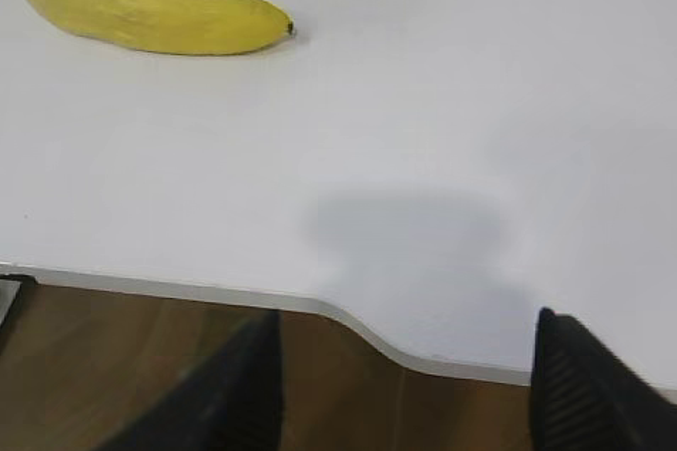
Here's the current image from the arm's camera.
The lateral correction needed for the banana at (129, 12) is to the left.
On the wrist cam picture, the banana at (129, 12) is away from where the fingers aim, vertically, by twelve millimetres up.
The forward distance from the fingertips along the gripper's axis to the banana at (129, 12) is three hundred twenty-nine millimetres.
